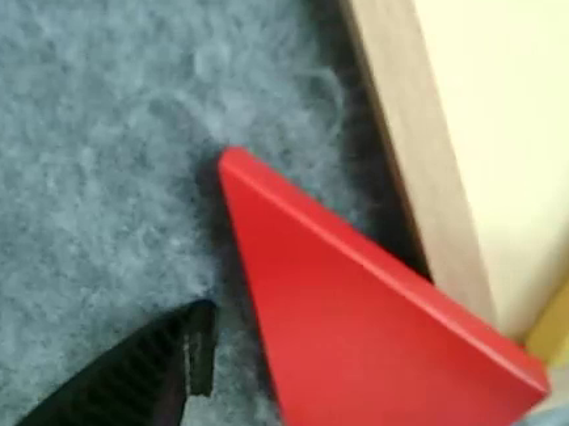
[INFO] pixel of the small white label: Can't see any small white label
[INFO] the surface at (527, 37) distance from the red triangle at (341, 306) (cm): 5.5
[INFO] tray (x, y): (395, 136)
